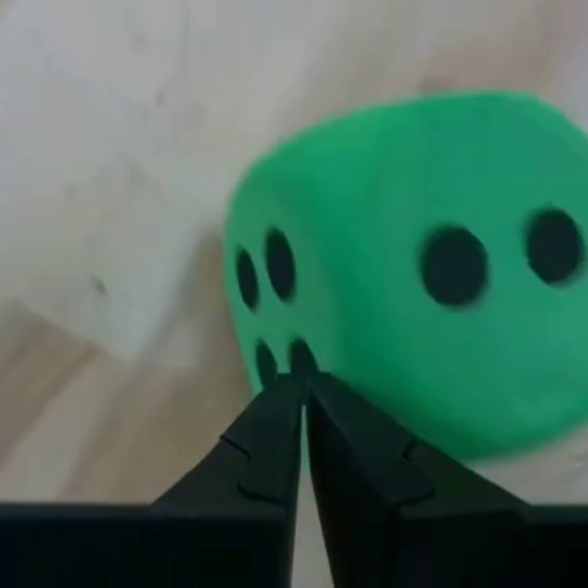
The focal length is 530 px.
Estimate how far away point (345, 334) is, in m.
0.103
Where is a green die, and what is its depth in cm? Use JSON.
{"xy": [435, 271], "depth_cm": 10.2}
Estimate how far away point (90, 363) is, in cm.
15.8
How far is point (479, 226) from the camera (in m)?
0.105
